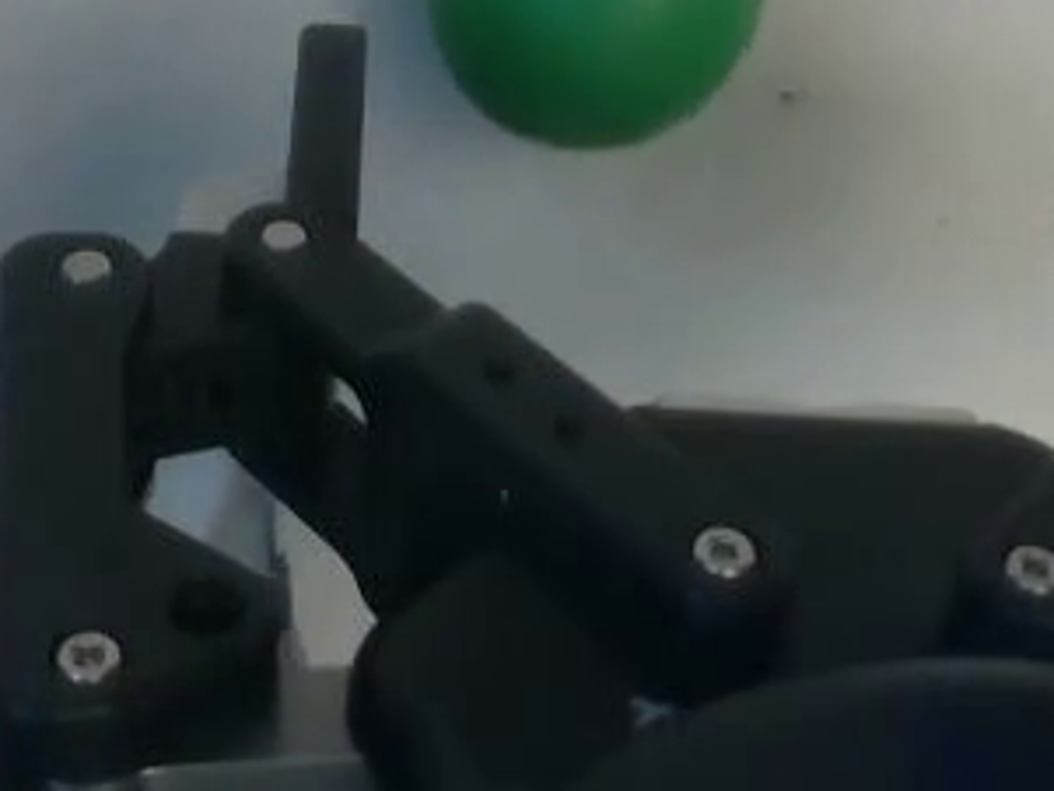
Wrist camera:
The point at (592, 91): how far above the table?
4.0 cm
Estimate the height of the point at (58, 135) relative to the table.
0.0 cm
